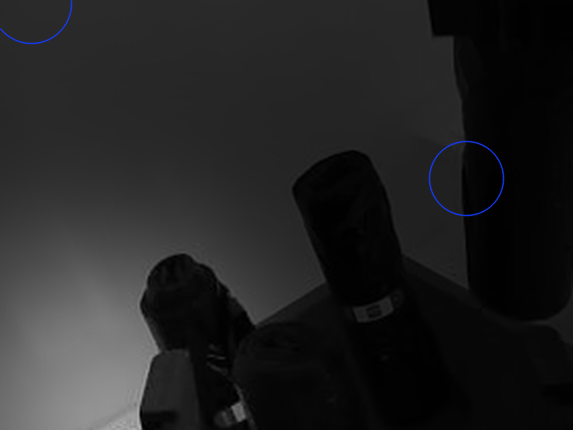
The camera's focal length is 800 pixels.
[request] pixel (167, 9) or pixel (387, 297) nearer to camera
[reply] pixel (387, 297)
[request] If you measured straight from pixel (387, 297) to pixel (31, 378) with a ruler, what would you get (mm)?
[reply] ~245 mm
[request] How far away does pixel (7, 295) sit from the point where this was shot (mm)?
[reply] ~507 mm
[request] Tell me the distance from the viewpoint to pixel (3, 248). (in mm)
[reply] ~498 mm
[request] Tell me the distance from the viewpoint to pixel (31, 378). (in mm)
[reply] ~528 mm
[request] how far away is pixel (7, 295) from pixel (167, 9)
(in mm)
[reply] ~202 mm
